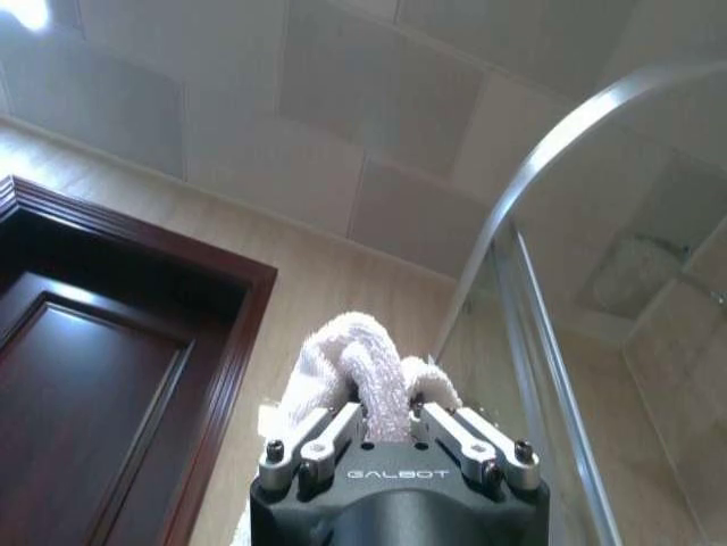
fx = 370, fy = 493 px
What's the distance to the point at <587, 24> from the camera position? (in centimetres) It's 102.0 centimetres away.
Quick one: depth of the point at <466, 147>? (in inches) Roughly 47.9 inches from the viewpoint.
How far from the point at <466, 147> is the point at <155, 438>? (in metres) roughly 1.102 metres
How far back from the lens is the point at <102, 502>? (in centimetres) Its depth is about 81.7 centimetres.
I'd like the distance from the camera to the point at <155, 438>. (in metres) Around 0.926 metres.
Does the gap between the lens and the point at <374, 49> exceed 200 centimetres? Nope
